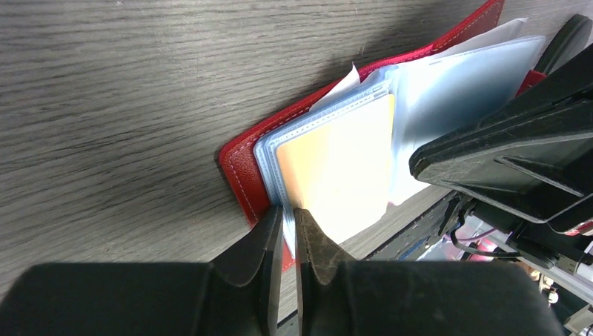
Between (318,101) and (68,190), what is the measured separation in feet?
0.29

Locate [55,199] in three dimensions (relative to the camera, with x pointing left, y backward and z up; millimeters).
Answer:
(64, -83, -8)

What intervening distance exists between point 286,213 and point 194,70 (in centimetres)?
7.7

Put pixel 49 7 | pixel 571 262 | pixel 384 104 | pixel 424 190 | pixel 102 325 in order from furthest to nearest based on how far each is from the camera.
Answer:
1. pixel 571 262
2. pixel 424 190
3. pixel 384 104
4. pixel 49 7
5. pixel 102 325

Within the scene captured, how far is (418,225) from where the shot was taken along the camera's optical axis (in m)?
0.37

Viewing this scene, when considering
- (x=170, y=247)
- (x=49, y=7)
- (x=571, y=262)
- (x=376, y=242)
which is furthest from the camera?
(x=571, y=262)

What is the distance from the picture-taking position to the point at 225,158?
0.11m

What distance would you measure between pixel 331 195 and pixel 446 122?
73 mm

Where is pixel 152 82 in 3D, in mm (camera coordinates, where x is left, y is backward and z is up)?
(39, -85, 23)

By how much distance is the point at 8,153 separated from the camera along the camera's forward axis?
7.1cm

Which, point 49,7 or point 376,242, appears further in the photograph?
point 376,242

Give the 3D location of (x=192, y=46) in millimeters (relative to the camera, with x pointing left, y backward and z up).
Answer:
(29, -88, 33)

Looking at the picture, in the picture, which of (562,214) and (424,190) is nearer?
(562,214)

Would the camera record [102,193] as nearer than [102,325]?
No

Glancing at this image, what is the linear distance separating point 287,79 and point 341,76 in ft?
0.10

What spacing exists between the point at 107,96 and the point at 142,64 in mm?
12

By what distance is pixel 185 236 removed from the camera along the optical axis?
0.404 ft

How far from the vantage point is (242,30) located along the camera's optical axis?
9.6 cm

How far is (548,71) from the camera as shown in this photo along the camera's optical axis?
13.89 inches

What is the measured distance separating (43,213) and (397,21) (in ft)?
0.49

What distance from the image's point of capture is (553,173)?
0.502 ft

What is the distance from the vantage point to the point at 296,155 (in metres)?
0.13

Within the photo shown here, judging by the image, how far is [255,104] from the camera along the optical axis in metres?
0.11
